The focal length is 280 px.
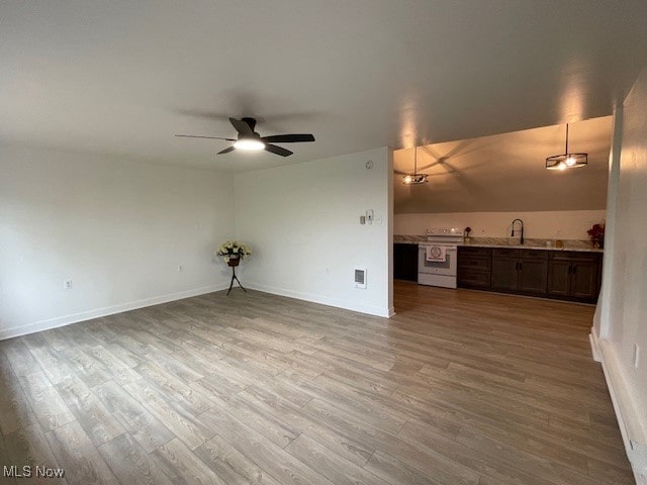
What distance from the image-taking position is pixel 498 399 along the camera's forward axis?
2.26 metres

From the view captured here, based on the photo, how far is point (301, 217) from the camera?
511cm

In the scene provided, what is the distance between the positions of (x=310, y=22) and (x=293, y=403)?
255 centimetres

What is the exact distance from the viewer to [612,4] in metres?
1.33

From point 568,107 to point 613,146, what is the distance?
732mm

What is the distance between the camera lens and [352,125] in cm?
308

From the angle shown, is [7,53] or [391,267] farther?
[391,267]

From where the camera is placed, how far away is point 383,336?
11.4 feet

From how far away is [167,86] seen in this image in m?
2.13

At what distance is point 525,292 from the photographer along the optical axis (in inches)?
203

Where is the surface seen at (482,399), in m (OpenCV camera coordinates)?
(1.27, 1.25, 2.26)

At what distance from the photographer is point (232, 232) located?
6.21 metres

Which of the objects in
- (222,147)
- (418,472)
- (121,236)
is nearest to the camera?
(418,472)

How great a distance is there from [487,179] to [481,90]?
332 centimetres

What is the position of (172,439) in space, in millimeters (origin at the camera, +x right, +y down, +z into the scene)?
(-1014, 1320, 1906)

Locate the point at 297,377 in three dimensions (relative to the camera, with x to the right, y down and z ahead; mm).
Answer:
(-239, 1249, 2629)

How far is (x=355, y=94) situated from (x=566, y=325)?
159 inches

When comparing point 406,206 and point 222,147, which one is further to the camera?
point 406,206

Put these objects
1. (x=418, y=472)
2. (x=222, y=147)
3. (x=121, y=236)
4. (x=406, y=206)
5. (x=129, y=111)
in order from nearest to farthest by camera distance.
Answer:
(x=418, y=472)
(x=129, y=111)
(x=222, y=147)
(x=121, y=236)
(x=406, y=206)

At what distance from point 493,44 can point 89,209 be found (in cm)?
527

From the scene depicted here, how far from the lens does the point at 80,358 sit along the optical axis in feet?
10.0

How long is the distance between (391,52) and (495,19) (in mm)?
540
